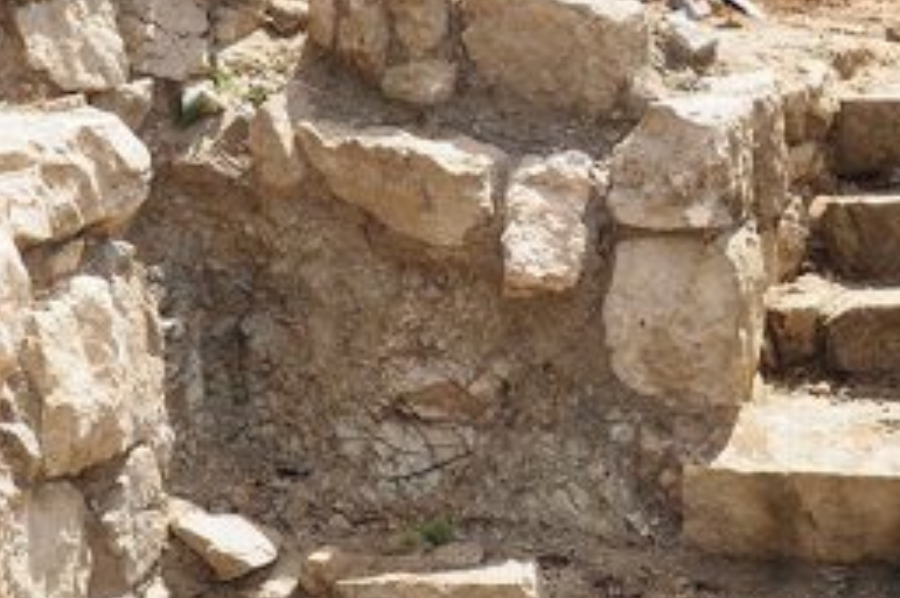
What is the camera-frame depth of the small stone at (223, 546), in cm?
484.6
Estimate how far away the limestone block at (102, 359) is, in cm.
432.4
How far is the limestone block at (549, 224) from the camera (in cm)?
510.2
